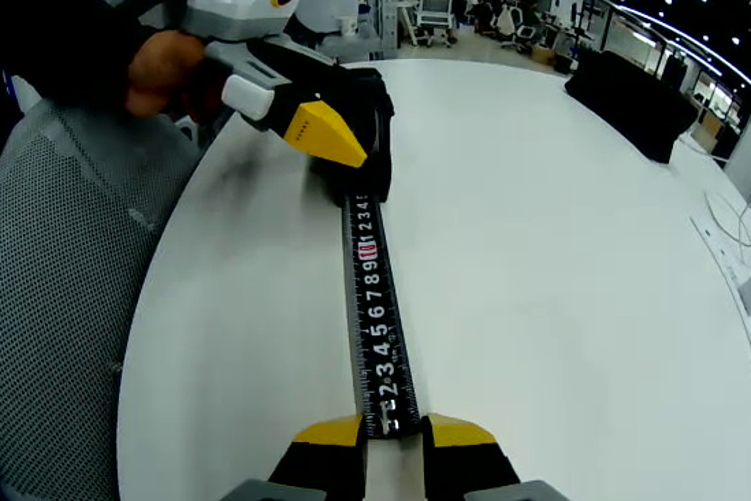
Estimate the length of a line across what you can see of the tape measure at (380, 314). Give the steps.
True span ≈ 2.5 cm
Endpoints: (348, 320), (398, 311)
Apparent span = √((398 - 348)² + (320 - 311)²) = 51 px
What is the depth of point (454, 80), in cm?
36.0
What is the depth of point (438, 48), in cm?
290.6
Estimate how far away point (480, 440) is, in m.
0.081
